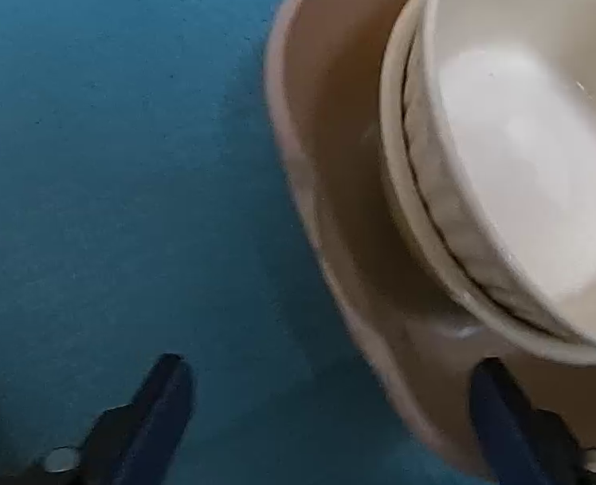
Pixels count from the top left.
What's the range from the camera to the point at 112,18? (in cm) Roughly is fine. 16 cm.
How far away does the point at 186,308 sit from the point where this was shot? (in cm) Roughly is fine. 15 cm.
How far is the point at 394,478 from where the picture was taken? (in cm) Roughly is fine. 15 cm.
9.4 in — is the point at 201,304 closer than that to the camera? Yes.
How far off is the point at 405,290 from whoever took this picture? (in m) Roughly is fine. 0.16 m.
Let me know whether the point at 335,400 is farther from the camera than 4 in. Yes.
